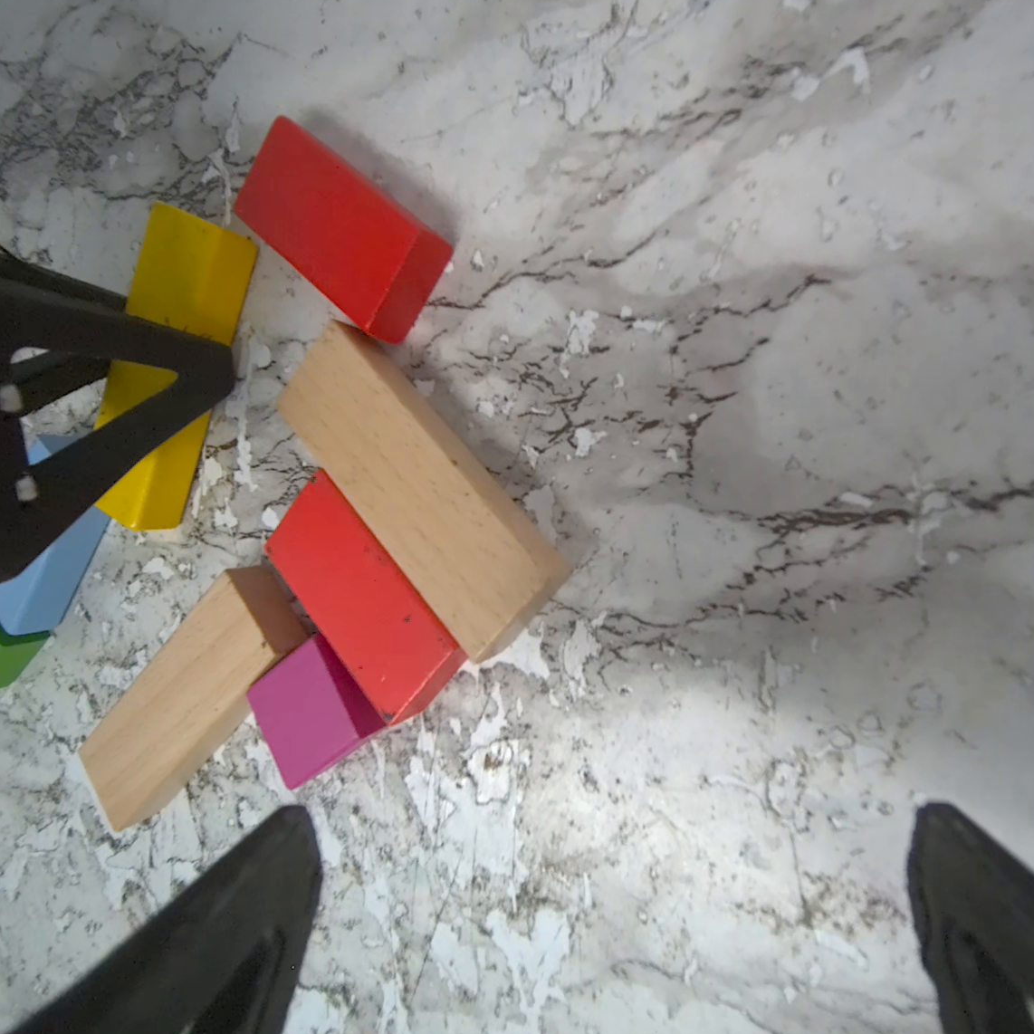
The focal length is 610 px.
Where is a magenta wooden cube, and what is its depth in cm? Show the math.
Location: (318, 715)
Edge pixels: (274, 668), (340, 759)
Apparent span = √((340 - 274)² + (759 - 668)²) = 112 px
Physical span ≈ 3.0 cm
Depth = focal length × physical span / apparent span = 610 × 3.0 / 112 = 16.3 cm
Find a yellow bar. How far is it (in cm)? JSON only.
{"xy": [197, 263], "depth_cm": 18.0}
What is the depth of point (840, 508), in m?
0.133
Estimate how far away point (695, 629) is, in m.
0.144
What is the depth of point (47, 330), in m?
0.132
